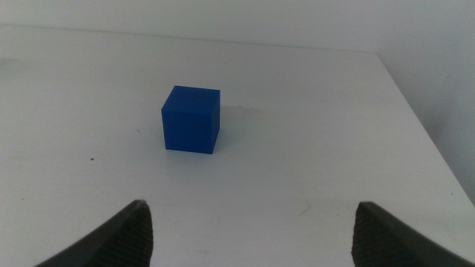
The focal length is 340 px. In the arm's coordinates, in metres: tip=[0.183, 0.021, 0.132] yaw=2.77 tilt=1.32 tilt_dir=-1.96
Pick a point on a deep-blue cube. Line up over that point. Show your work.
Deep-blue cube: pixel (190, 110)
Going straight down, the gripper lands: below the image
Gap right in the image ≈ -0.051 m
Gap up in the image ≈ 0.213 m
Image right, in the arm's axes = (cos(yaw), sin(yaw)) = (cos(2.77), sin(2.77)) = (-0.932, 0.363)
Image up, in the arm's axes = (-sin(yaw), cos(yaw)) = (-0.363, -0.932)
Move = gap right × image right + gap up × image up = -0.051 × (-0.932, 0.363) + 0.213 × (-0.363, -0.932) = (-0.030, -0.217) m
New position = tip + move = (0.183, 0.021) + (-0.030, -0.217) = (0.153, -0.196) m
Distance to move = √((-0.030)² + (-0.217)²) = 0.219 m
Lined up already (within 0.02 m)? 0.219 ≥ 0.02, so no
